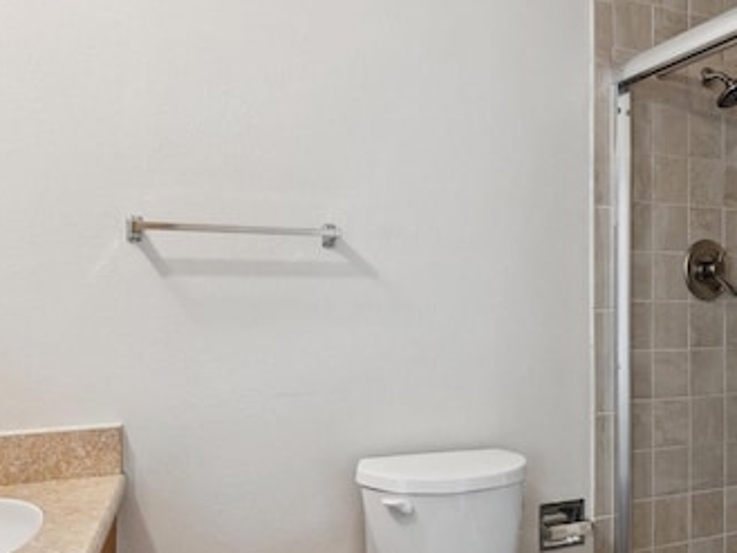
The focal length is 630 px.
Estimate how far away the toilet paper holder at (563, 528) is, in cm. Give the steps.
Endpoints: (563, 500), (563, 549)
Physical size ≈ 14.2 cm
Apparent size = 549 - 500 = 49 px
Depth = focal length × physical size / apparent size = 630 × 14.2 / 49 = 182.6 cm
